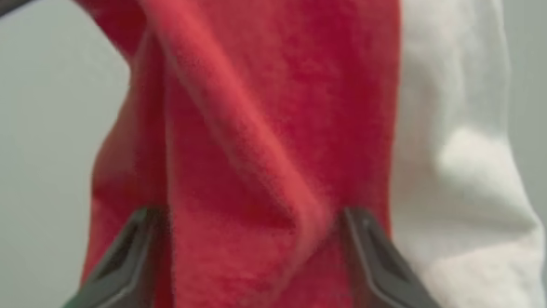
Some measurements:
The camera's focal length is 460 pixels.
I'd like the distance from the camera to the surface at (x=85, y=33).
1: 58 cm
2: 33 cm
3: 19 cm
Answer:
1
How far back from the lens is the surface at (x=46, y=237)?
1: 342 cm
2: 193 cm
3: 108 cm
4: 61 cm
Answer:
4
Taking depth into account, what's the distance between the surface at (x=46, y=237) and the surface at (x=27, y=41)?
1: 27 cm
2: 51 cm
Answer:
1
Let me know the depth of the surface at (x=533, y=48).
1: 55 cm
2: 26 cm
3: 12 cm
Answer:
1
Compared to the surface at (x=126, y=246), how much farther from the lens is the surface at (x=27, y=41)?
1: 75 cm
2: 25 cm
3: 43 cm
Answer:
3
What is the Euclidean distance between the surface at (x=15, y=105) and the surface at (x=126, y=246)?
1: 101 cm
2: 193 cm
3: 53 cm
Answer:
3
The surface at (x=15, y=105) vs the surface at (x=432, y=240): is the first one nearer the camera?
1: No
2: Yes
Answer:
1
